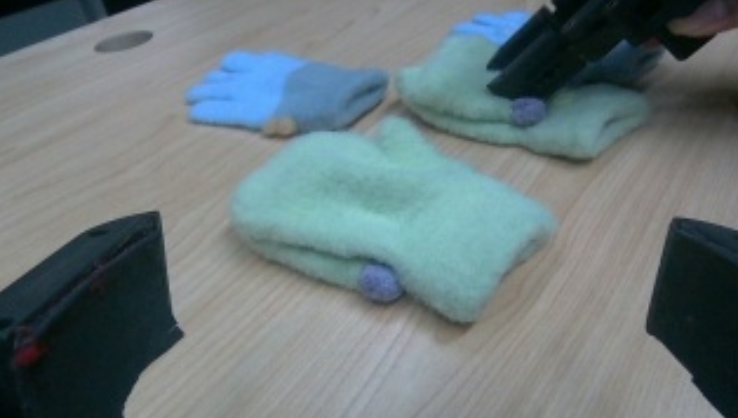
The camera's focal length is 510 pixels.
[request] How much greater is the camera distance to the point at (170, 414) than to the point at (725, 275)? Report lengths in centimeters. A rough figure will do. Say it as you would aloud.
[reply] Seven centimetres
[request] How far away from the viewer does the point at (257, 247) sit? Report lengths in centimeters. A rough figure will do. Say it as you would aloud.
[reply] Twenty centimetres
[request] What's the range from the camera to the point at (553, 200)? Report lengths in centimeters. A rough figure will do. Say it as you would aloud.
[reply] Twenty-two centimetres
